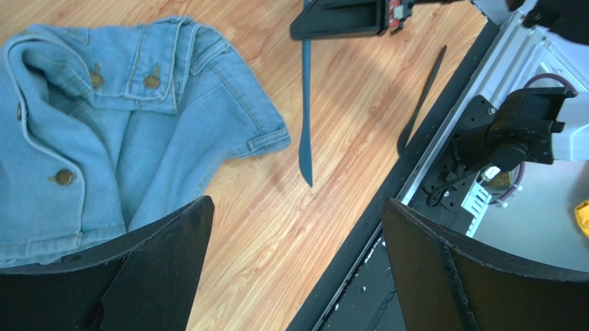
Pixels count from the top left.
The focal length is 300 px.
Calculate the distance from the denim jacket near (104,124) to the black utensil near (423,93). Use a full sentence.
The segment joining the denim jacket near (104,124) and the black utensil near (423,93) has a length of 44 cm.
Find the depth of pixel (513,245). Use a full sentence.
Relative to the camera, pixel (513,245) sits at a depth of 47 cm.
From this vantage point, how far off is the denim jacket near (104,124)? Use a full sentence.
The denim jacket near (104,124) lies at roughly 32 cm from the camera.
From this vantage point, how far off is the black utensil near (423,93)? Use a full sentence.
The black utensil near (423,93) has a depth from the camera of 47 cm.
